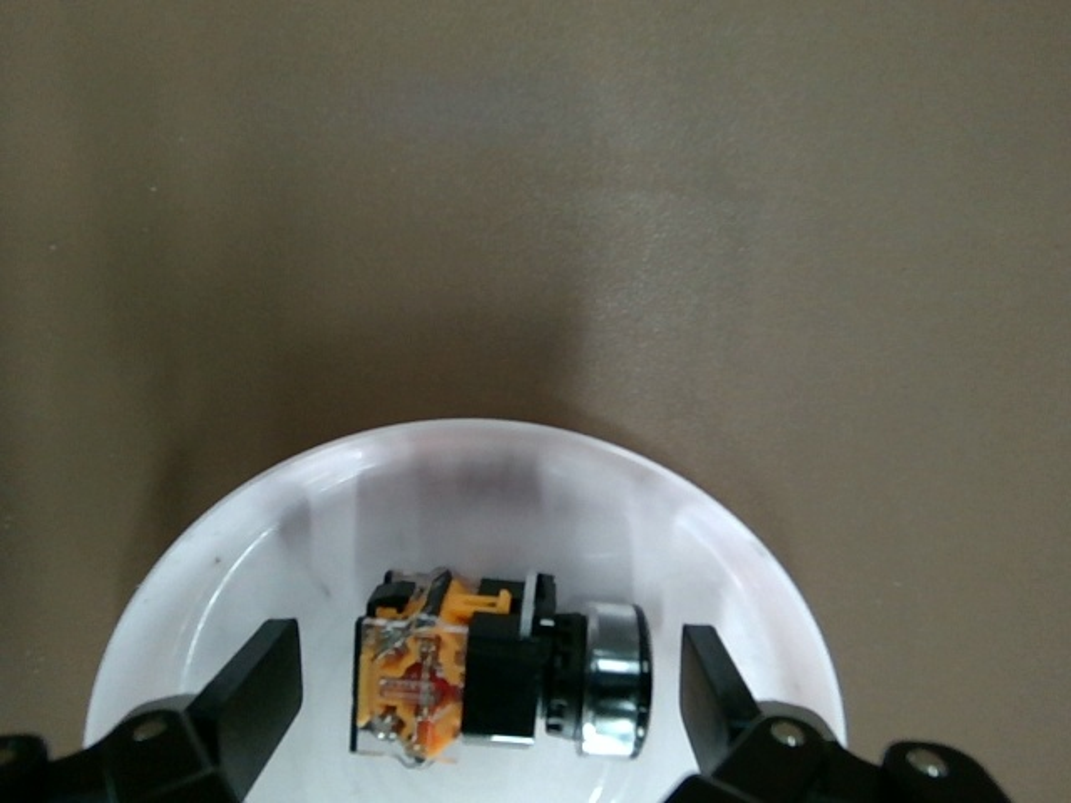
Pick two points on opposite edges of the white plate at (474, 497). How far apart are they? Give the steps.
Real span ≈ 16.1 cm
Edges: (126, 611), (809, 611)
Span in pixels = 809 − 126 = 683 px
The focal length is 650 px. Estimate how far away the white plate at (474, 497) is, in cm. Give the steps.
Depth = focal length × real span ÷ span in pixels = 650 × 16.1 ÷ 683 = 15.3 cm
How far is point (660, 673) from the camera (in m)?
0.17
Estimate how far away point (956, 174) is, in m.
0.16
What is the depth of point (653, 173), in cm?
15.6
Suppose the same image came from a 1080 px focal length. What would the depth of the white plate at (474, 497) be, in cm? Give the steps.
Depth = focal length × real span ÷ span in pixels = 1080 × 16.1 ÷ 683 = 25.5 cm
